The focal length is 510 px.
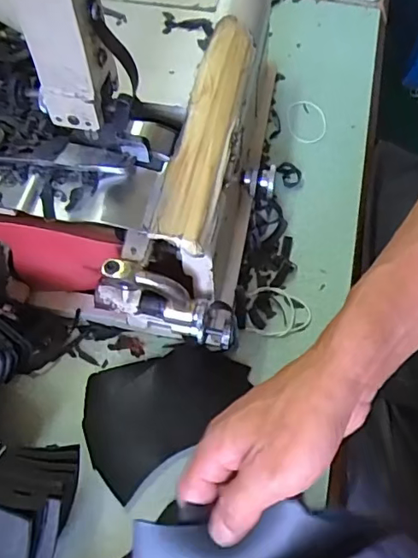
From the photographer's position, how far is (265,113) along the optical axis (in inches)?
23.89

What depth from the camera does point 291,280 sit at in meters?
0.496

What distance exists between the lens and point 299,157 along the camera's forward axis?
0.571 m

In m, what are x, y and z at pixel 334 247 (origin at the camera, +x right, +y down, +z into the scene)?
(0.127, -0.033, 0.515)

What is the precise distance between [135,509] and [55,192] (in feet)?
0.801

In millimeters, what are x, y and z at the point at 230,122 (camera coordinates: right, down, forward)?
(18, -130, 413)

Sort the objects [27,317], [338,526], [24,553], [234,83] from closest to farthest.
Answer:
[338,526] < [24,553] < [234,83] < [27,317]

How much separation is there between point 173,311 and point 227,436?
132 mm

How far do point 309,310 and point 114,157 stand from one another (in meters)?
0.229

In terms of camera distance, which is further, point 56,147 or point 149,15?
point 149,15

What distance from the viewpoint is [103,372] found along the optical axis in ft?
1.512

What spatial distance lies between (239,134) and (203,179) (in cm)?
7.0

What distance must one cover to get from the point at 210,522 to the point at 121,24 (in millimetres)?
429

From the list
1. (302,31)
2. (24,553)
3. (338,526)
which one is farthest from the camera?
(302,31)

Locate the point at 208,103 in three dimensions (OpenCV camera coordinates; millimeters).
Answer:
(-1, -146, 414)

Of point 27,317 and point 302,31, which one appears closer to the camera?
point 27,317

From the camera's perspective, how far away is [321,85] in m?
0.633

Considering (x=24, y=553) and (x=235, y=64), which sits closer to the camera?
(x=24, y=553)

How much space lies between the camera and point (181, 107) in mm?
413

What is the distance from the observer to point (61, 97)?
0.320 meters

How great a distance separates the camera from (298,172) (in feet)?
1.826

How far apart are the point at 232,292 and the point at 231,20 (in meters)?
0.257

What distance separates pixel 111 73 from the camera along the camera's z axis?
34.2cm
